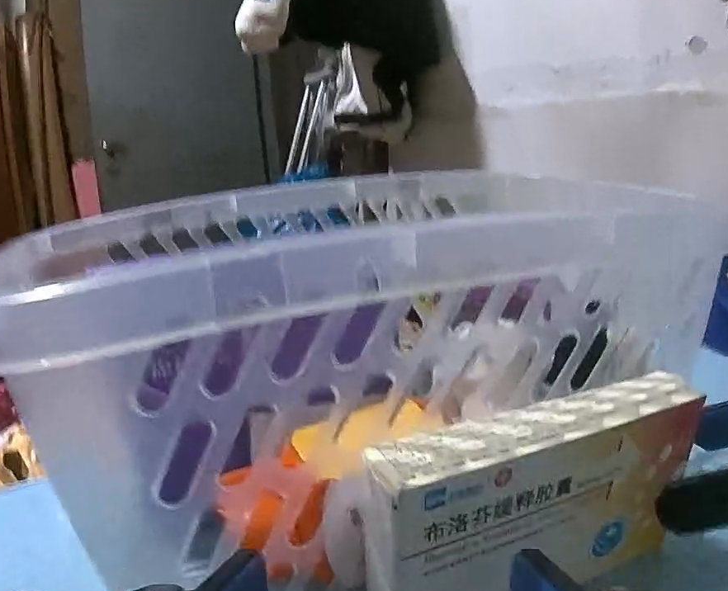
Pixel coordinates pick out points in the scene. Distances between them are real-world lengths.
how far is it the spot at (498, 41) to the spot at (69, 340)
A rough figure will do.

123 cm

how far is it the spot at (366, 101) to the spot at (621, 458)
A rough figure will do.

137 cm

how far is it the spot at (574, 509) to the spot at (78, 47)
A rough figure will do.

269 cm

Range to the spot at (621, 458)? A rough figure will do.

17 cm

